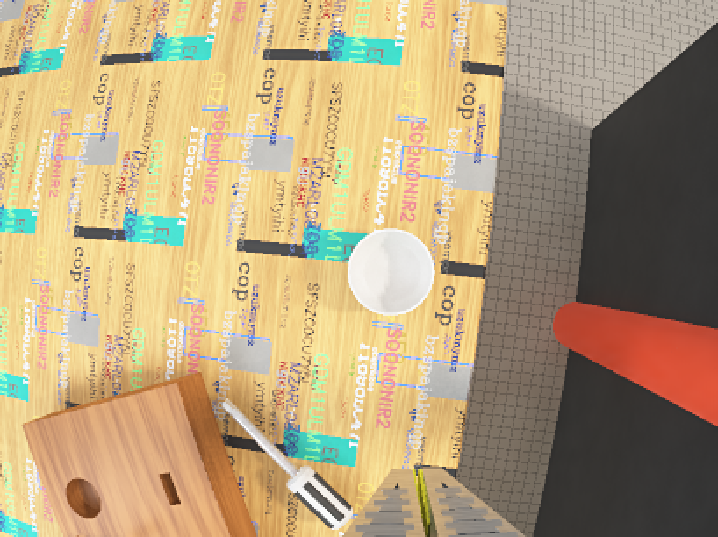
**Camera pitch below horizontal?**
83°

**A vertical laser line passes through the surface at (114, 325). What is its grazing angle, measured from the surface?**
90°

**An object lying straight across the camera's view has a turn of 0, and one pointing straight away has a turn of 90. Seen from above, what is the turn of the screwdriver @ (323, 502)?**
45°

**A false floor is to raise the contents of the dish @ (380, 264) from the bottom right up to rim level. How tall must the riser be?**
24 mm

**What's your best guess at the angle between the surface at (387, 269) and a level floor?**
0°

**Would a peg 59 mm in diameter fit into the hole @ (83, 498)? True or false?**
false

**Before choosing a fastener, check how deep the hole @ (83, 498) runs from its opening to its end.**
20 mm

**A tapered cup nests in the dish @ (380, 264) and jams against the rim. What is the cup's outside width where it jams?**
60 mm

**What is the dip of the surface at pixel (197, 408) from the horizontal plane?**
90°

